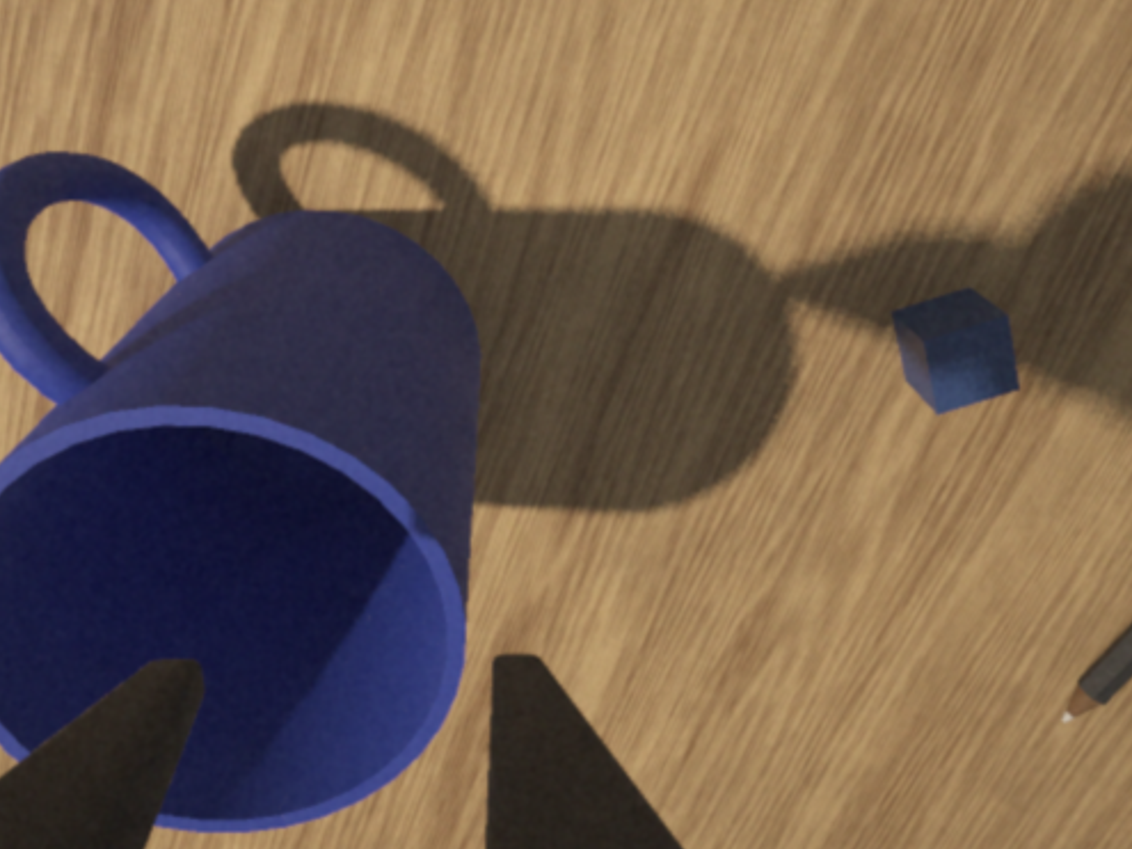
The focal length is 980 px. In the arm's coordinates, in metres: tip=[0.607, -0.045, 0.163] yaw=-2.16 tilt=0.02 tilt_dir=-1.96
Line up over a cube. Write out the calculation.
Cube: pixel (957, 351)
Spot straight below the gripper: (431, 283)
Gap right in the picture ≈ 0.133 m
Gap up in the picture ≈ -0.013 m
Picture right, in the arm's axes = (cos(yaw), sin(yaw)) = (cos(-2.16), sin(-2.16)) = (-0.556, -0.831)
Picture up, in the arm's axes = (-sin(yaw), cos(yaw)) = (0.831, -0.556)
Move = gap right × picture right + gap up × picture up = 0.133 × (-0.556, -0.831) + (-0.013) × (0.831, -0.556) = (-0.085, -0.103) m
Goal = tip + move = (0.607, -0.045) + (-0.085, -0.103) = (0.522, -0.148) m
Length of the move = √((-0.085)² + (-0.103)²) = 0.134 m
Lined up before the move (within 0.02 m)? 0.134 ≥ 0.02, so no
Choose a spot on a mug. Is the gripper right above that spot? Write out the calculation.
Mug: pixel (222, 509)
Spot straight below the gripper: (431, 283)
Gap right in the picture ≈ -0.054 m
Gap up in the picture ≈ -0.053 m
Picture right, in the arm's axes = (cos(yaw), sin(yaw)) = (cos(-2.16), sin(-2.16)) = (-0.556, -0.831)
Picture up, in the arm's axes = (-sin(yaw), cos(yaw)) = (0.831, -0.556)
Move = gap right × picture right + gap up × picture up = -0.054 × (-0.556, -0.831) + (-0.053) × (0.831, -0.556) = (-0.014, 0.074) m
Goal = tip + move = (0.607, -0.045) + (-0.014, 0.074) = (0.593, 0.029) m
Length of the move = √((-0.014)² + 0.074²) = 0.075 m
Lined up (within 0.02 m)? 0.075 ≥ 0.02, so no
